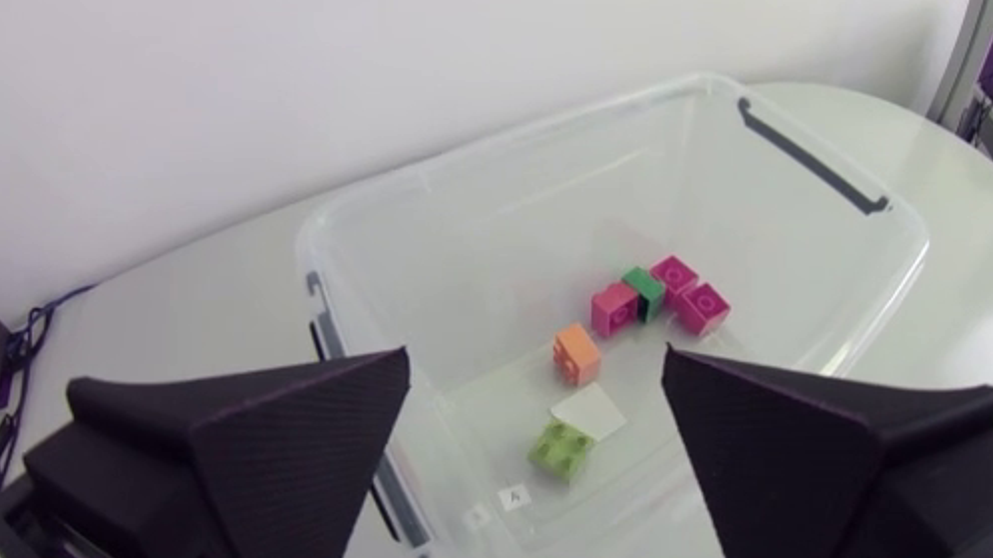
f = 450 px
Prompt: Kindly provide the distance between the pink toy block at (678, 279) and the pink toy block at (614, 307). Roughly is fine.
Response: 3 inches

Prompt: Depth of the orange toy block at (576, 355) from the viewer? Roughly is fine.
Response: 12 inches

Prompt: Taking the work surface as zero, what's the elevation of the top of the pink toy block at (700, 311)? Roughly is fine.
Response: 1 inch

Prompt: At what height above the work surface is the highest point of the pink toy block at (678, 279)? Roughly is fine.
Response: 1 inch

